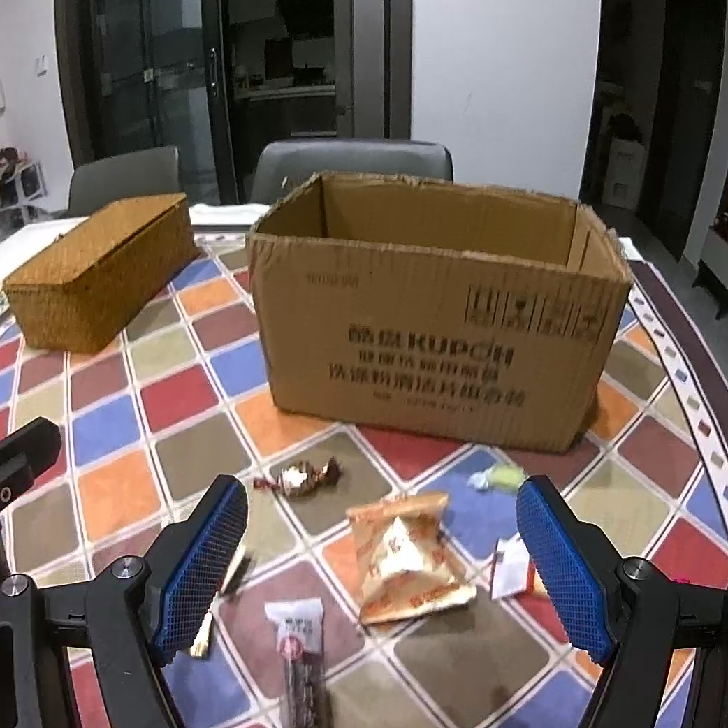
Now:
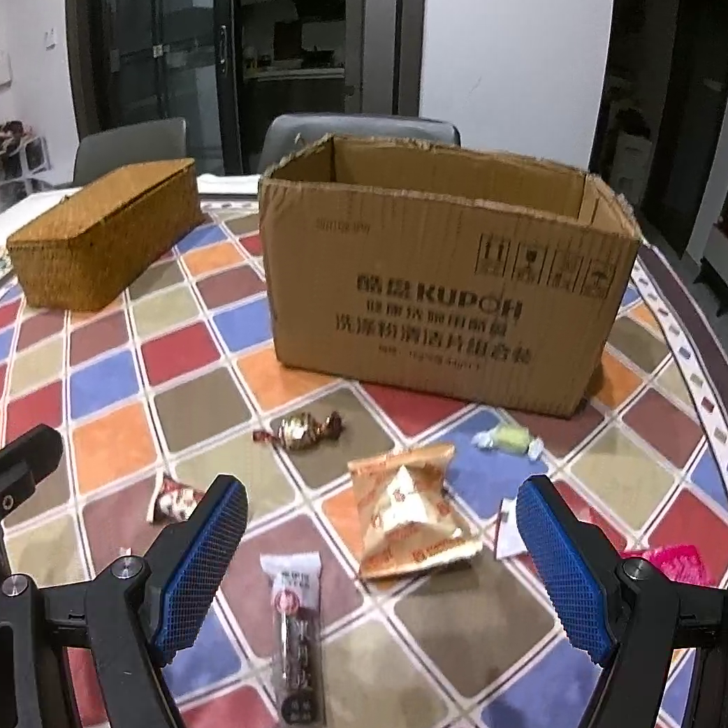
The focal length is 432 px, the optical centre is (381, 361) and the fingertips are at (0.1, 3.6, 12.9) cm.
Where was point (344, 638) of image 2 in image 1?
[347, 679]
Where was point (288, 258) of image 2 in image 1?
[279, 310]
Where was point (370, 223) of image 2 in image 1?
[358, 277]
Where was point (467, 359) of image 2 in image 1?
[461, 403]
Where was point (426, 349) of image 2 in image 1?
[420, 395]
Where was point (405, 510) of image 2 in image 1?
[401, 559]
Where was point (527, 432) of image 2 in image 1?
[522, 471]
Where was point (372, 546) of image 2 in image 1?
[370, 594]
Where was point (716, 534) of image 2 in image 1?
[711, 560]
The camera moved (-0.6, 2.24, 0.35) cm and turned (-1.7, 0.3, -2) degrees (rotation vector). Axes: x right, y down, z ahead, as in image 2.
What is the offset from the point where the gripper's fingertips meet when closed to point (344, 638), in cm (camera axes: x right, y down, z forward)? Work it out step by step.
Match in image 1: (347, 679)
Lens distortion: too large to triangulate
Depth ≈ 18.3 cm
Right of the camera ≈ -1.9 cm
Down from the camera ≈ 13.9 cm
Offset = (right, down, depth) - fingertips = (-1.9, 13.9, 18.3) - (0.1, 3.6, 12.9) = (-2.0, 10.3, 5.4) cm
Between the fingers? no
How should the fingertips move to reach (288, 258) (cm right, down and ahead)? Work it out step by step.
Match in image 1: (279, 310)
Lens distortion: too large to triangulate
Depth ≈ 25.9 cm
Right of the camera ≈ -5.8 cm
Down from the camera ≈ -6.4 cm
Offset = (right, down, depth) - fingertips = (-5.8, -6.4, 25.9) - (0.1, 3.6, 12.9) = (-5.9, -10.0, 13.0) cm
Between the fingers? no
